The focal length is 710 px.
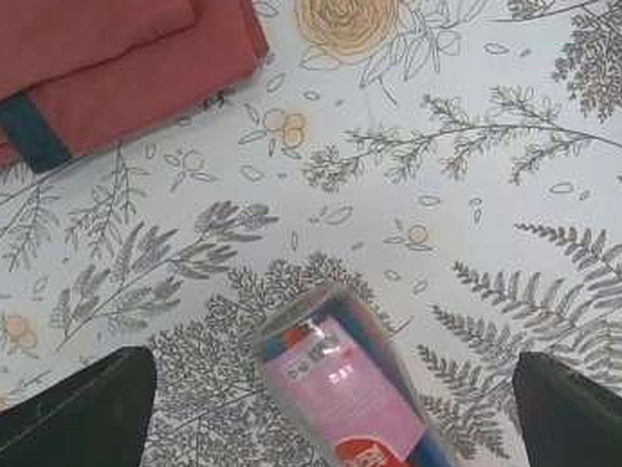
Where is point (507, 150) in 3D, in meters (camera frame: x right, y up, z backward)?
(0.076, 0.032, -0.274)

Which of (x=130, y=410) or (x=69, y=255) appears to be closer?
(x=130, y=410)

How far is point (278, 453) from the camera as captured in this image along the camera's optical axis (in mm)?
300

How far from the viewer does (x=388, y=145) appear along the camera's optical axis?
0.28 m

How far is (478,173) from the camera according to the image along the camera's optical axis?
27.7cm

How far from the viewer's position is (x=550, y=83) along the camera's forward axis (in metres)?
0.27

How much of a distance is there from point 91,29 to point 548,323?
8.15 inches

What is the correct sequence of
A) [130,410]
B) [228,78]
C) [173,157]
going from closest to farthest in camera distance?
[130,410] → [228,78] → [173,157]

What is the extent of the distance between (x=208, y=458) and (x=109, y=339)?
6.7cm

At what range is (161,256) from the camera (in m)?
0.29

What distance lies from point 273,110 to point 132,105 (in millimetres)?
53

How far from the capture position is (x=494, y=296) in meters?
0.28

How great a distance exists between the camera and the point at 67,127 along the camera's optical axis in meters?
0.27

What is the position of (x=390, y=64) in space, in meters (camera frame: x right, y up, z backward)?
(0.031, 0.065, -0.275)

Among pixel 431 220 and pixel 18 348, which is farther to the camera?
pixel 18 348

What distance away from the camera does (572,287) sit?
27.8cm

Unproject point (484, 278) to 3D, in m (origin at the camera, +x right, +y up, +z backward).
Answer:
(0.070, -0.018, -0.281)

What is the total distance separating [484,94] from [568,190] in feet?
0.16

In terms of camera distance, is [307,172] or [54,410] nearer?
[54,410]

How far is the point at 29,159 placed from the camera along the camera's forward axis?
267 mm

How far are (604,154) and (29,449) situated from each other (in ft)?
0.79

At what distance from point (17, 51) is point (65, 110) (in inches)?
1.00

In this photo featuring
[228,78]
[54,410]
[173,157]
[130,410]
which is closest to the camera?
[54,410]
